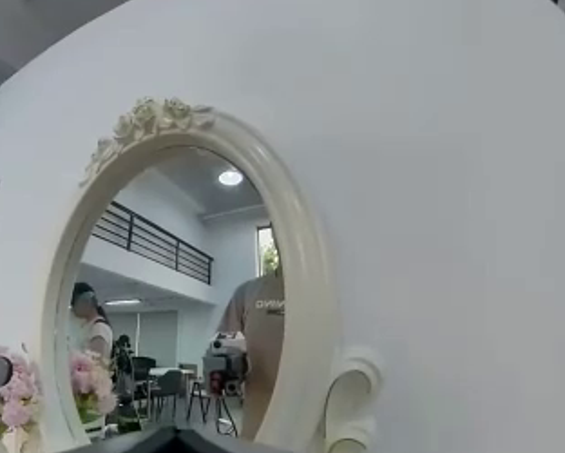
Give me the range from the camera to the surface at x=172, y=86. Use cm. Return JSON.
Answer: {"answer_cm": 56}
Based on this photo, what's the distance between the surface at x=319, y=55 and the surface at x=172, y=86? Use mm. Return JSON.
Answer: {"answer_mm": 303}
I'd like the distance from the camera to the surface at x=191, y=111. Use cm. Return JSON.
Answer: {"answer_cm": 41}
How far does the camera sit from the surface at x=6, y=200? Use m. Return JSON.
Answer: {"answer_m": 0.71}
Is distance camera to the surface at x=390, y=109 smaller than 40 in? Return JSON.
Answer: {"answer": true}
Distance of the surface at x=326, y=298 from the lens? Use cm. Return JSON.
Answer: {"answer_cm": 26}
